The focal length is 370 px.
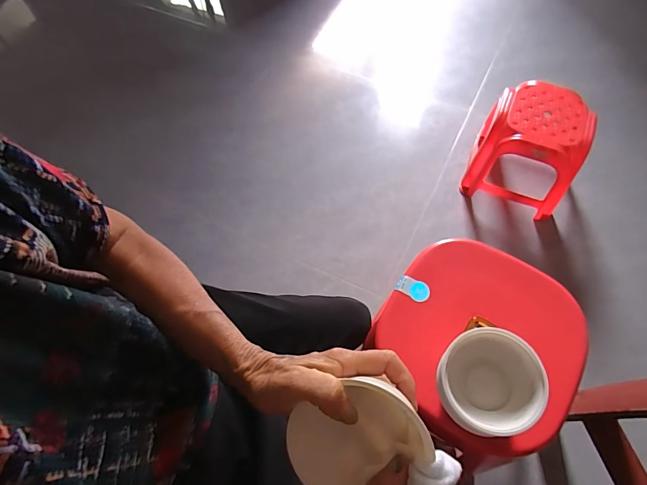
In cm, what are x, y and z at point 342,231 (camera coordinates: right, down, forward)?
(6.1, -3.4, 114.6)

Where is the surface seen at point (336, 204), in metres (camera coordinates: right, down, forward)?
(0.044, -0.123, 1.192)

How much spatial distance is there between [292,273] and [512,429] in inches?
30.19

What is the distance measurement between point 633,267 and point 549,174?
0.387 m

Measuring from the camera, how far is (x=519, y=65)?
1354mm

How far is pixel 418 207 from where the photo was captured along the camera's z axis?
3.796 feet

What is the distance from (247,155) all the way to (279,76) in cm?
40.5

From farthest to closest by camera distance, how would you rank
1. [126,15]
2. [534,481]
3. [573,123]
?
1. [126,15]
2. [573,123]
3. [534,481]

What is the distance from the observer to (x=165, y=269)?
0.340m

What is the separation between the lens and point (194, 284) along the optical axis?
34.4cm

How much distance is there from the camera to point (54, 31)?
157.7 cm

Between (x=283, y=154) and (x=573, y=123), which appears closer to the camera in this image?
(x=573, y=123)

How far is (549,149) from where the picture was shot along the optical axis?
0.930 m

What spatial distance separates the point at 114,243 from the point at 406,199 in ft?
3.172

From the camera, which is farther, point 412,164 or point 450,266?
point 412,164

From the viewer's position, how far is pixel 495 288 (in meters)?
0.564

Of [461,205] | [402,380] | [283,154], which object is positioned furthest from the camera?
[283,154]

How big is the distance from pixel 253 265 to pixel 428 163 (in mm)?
653

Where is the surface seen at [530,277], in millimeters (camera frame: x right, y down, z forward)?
(323, 55, 560)

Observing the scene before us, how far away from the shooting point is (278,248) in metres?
1.111

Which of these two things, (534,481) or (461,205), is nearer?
(534,481)

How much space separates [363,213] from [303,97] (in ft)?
1.839

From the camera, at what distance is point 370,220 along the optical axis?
1.162 meters
